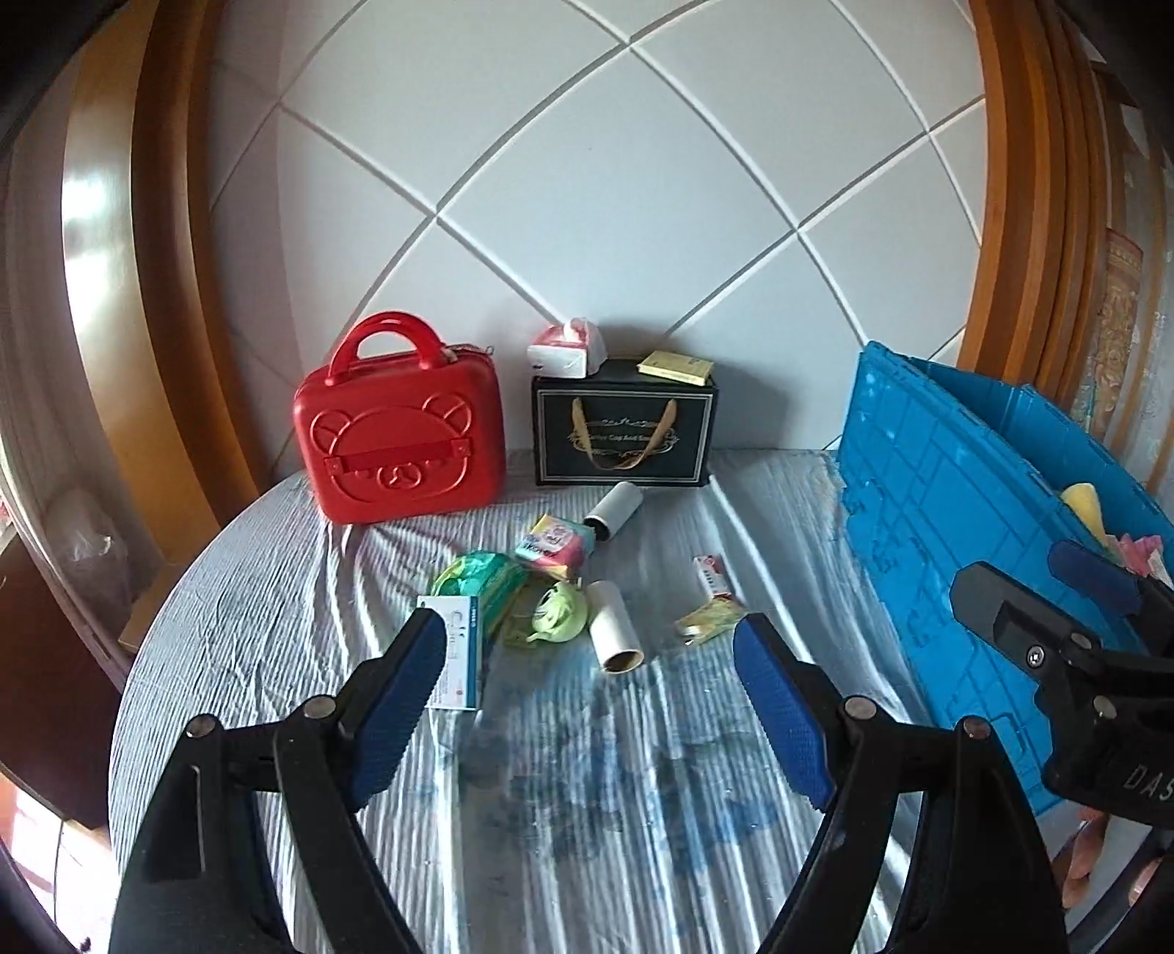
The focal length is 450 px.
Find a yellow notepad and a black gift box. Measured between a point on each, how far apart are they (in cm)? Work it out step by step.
Yellow notepad: at (676, 365), depth ≈ 67.4 cm
Black gift box: at (624, 437), depth ≈ 68.7 cm
Difference across the image ≈ 14.0 cm
Depth difference = 68.7 - 67.4 = 1.3 cm
Total distance = √(difference across the image² + depth difference²) = √(14.0² + 1.3²) = 14.1 cm
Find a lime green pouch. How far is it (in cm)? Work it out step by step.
Location: (551, 613)
Opposite edges: (557, 643), (559, 582)
Size in the image = √((559 - 557)² + (643 - 582)²) = 61 px
True size ≈ 6.6 cm
Distance = focal length × true size / size in the image = 450 × 6.6 / 61 = 48.7 cm
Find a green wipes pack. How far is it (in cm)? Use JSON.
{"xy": [478, 580], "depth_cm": 51.1}
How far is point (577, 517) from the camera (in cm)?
67.4
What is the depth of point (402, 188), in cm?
55.0
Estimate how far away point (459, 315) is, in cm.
68.8
